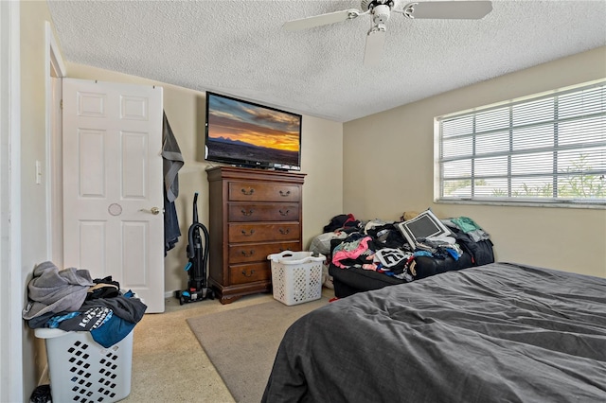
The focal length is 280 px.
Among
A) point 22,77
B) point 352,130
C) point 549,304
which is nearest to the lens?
point 549,304

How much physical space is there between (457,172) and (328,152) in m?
1.92

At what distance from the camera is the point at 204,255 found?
3.12 m

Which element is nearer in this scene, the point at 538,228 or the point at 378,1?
the point at 378,1

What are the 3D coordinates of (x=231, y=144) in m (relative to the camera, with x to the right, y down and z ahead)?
(-0.83, -0.67, 3.26)

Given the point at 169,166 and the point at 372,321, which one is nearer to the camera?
the point at 372,321

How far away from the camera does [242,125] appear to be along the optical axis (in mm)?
3334

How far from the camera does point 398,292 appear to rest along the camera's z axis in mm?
1207

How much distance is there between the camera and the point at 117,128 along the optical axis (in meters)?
2.54

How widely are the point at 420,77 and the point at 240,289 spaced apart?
296 centimetres

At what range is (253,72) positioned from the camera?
2.84 metres

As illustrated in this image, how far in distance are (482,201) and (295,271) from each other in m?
2.17

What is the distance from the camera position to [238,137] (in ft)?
10.8

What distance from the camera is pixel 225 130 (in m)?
3.21

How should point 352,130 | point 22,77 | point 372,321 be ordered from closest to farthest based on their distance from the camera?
1. point 372,321
2. point 22,77
3. point 352,130

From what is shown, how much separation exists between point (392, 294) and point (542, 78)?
112 inches

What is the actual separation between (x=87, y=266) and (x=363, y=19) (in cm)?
303

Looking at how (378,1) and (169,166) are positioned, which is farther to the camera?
(169,166)

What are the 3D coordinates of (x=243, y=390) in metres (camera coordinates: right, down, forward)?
(-0.34, 1.07, 1.58)

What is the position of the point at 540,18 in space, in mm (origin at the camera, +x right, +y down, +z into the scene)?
(1676, -1295, 1979)

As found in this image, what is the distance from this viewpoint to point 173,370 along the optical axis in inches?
69.9

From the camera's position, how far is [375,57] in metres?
2.16

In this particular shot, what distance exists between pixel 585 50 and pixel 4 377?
428 centimetres
